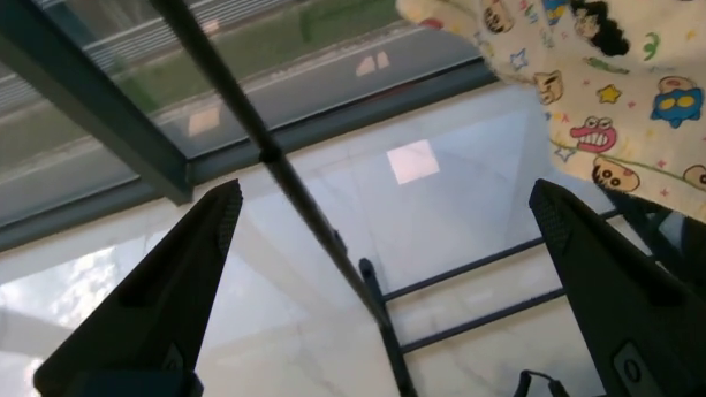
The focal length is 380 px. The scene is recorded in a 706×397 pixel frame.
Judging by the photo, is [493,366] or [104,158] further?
[104,158]

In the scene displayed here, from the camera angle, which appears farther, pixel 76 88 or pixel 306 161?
pixel 306 161

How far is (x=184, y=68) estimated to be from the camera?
42.98 inches

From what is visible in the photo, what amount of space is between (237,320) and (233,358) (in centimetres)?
9.9

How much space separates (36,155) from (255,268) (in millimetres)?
806

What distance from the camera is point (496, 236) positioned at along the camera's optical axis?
3.309 feet

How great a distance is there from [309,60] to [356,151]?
319 mm

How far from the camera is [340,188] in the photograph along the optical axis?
1.186 m

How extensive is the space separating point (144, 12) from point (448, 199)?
934mm

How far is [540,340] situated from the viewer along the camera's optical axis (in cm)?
86.8

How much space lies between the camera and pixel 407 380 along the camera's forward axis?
0.862 metres

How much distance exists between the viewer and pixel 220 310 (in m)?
1.078

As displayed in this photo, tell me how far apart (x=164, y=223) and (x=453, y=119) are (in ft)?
3.360

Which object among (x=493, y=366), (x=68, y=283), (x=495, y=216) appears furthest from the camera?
(x=68, y=283)

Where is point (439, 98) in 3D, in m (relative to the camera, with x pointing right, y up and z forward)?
(0.295, 0.340, 1.291)

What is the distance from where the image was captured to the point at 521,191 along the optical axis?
1059 millimetres

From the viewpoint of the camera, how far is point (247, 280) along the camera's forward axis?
3.642 ft

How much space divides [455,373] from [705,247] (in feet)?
2.033

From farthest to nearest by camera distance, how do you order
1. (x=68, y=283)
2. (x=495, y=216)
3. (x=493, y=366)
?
(x=68, y=283)
(x=495, y=216)
(x=493, y=366)

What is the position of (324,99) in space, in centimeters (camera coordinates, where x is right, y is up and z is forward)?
(-9.7, 34.0, 131.0)

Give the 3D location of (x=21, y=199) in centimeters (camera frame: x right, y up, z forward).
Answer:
(-117.9, -0.3, 134.9)

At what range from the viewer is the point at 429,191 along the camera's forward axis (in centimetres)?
111.8
